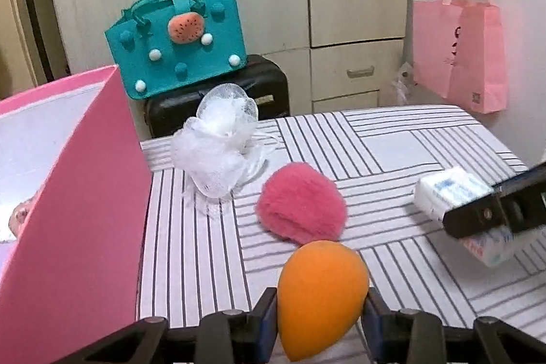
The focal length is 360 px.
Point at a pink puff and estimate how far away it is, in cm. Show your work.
Location: (301, 207)
Edge pixels: (263, 185), (344, 226)
Span in the image = √((344 - 263)² + (226 - 185)²) = 91 px
Actual span ≈ 5.7 cm
Distance from the camera = focal length · actual span / span in the image = 360 · 5.7 / 91 = 22.5 cm
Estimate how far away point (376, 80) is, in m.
1.188
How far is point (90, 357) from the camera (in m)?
0.068
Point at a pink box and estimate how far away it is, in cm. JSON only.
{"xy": [100, 166], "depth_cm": 17.9}
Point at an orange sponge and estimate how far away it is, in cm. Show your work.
Location: (322, 283)
Edge pixels: (322, 241), (322, 350)
Span in the image = 350 - 241 = 109 px
Actual span ≈ 4.5 cm
Distance from the camera = focal length · actual span / span in the image = 360 · 4.5 / 109 = 14.9 cm
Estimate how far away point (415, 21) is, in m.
0.893
